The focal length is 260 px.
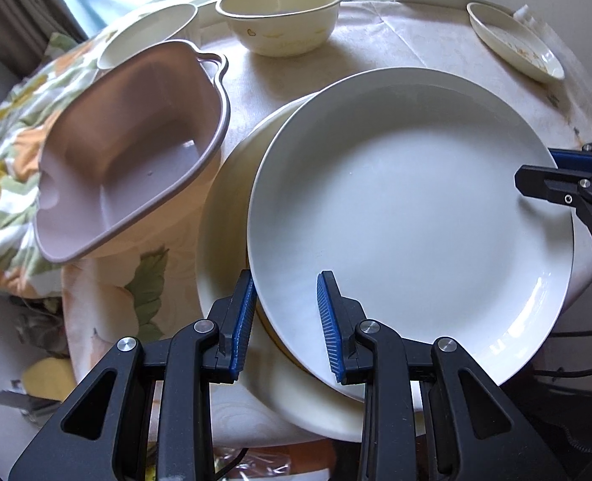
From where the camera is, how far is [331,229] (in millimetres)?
128

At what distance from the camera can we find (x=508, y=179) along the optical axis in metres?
0.110

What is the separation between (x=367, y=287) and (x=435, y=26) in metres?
0.286

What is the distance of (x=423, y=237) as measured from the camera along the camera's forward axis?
0.126m

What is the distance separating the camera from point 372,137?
0.136 metres

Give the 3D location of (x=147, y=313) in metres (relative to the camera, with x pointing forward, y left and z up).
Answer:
(0.141, 0.093, -0.048)

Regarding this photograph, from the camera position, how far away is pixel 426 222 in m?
0.127

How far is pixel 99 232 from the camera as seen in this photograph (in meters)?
0.148

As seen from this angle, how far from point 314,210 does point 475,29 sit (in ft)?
1.068

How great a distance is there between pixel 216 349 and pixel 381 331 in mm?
51

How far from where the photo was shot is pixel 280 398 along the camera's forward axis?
0.321 feet

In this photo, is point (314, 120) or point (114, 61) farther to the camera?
point (114, 61)

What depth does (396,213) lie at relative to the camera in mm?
130

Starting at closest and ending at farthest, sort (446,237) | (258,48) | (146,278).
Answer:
(446,237)
(146,278)
(258,48)

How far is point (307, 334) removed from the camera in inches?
4.03

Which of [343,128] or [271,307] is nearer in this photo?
[271,307]

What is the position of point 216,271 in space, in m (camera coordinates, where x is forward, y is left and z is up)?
(0.116, 0.036, -0.015)

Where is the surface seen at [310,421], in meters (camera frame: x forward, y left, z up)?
(0.092, -0.007, -0.079)

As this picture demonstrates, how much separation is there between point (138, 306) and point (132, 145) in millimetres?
126

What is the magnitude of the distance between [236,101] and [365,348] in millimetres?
181

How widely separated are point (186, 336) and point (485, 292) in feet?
0.445

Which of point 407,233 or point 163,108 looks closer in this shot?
point 407,233

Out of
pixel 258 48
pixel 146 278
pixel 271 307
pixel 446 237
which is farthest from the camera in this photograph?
pixel 258 48
